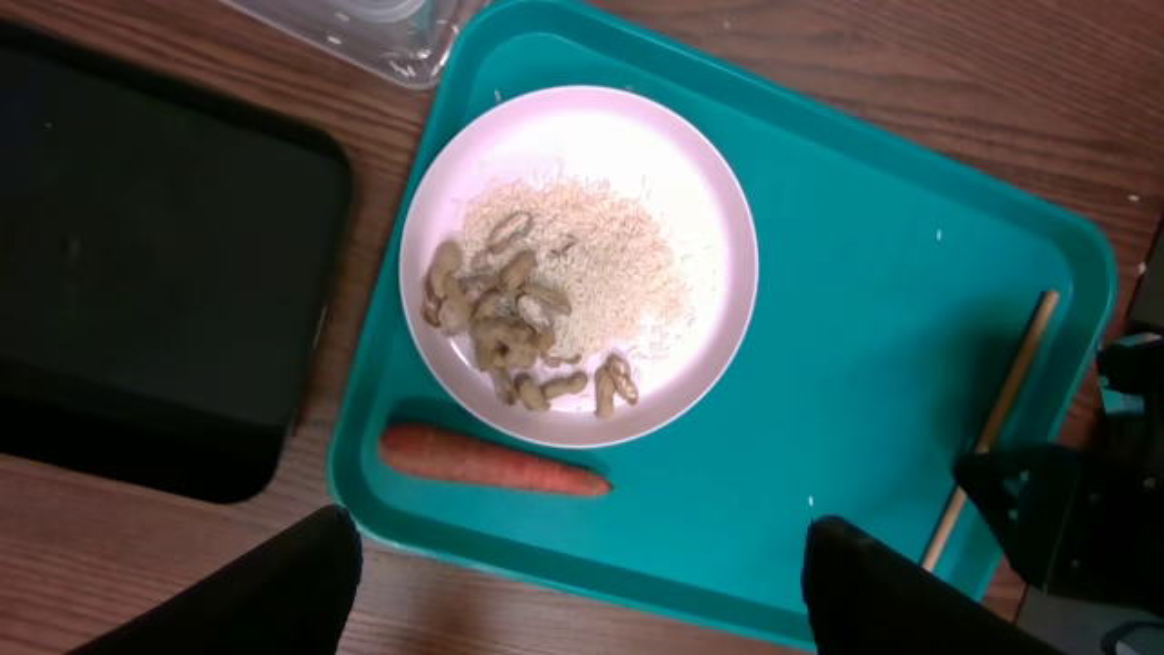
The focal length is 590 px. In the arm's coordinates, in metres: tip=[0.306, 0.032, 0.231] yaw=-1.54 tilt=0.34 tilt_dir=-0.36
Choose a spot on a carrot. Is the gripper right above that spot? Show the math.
Carrot: pixel (426, 452)
Spot straight below the gripper: (527, 337)
Error right in the picture: about -0.052 m
Error up in the picture: about -0.059 m
Picture right, in the arm's axes = (cos(yaw), sin(yaw)) = (cos(-1.54), sin(-1.54)) = (0.031, -1.000)
Picture up, in the arm's axes = (-sin(yaw), cos(yaw)) = (1.000, 0.031)
Move = error right * picture right + error up * picture up = -0.052 * (0.031, -1.000) + (-0.059) * (1.000, 0.031) = (-0.061, 0.050) m
Goal = tip + move = (0.306, 0.032) + (-0.061, 0.050) = (0.245, 0.082) m
Distance to move = sqrt((-0.061)^2 + 0.050^2) = 0.079 m
Lined up (within 0.02 m)? 0.079 >= 0.02, so no
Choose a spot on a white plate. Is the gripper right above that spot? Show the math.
White plate: pixel (588, 133)
Spot straight below the gripper: (527, 337)
Error right in the picture: about 0.033 m
Error up in the picture: about 0.105 m
Picture right, in the arm's axes = (cos(yaw), sin(yaw)) = (cos(-1.54), sin(-1.54)) = (0.031, -1.000)
Picture up, in the arm's axes = (-sin(yaw), cos(yaw)) = (1.000, 0.031)
Move = error right * picture right + error up * picture up = 0.033 * (0.031, -1.000) + 0.105 * (1.000, 0.031) = (0.106, -0.030) m
Goal = tip + move = (0.306, 0.032) + (0.106, -0.030) = (0.412, 0.002) m
Distance to move = sqrt(0.106^2 + (-0.030)^2) = 0.110 m
Lined up (within 0.02 m)? 0.110 >= 0.02, so no
